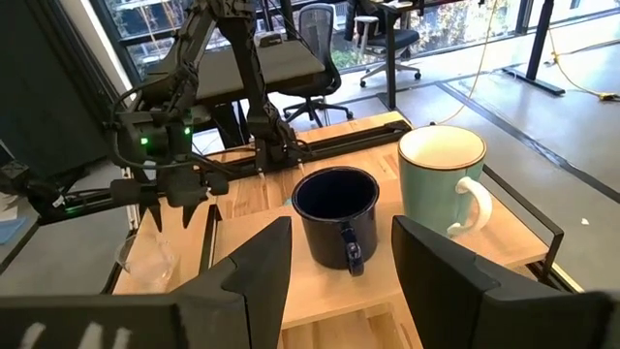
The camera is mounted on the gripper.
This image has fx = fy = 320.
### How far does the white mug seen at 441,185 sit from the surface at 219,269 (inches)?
12.3 inches

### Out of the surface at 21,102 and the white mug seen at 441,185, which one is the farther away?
The surface at 21,102 sits farther back.

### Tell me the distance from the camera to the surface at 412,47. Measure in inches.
It's roughly 153.9 inches from the lens.

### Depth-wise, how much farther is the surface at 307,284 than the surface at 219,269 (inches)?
About 12.1 inches further away.

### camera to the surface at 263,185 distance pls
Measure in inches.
32.1 inches or so.

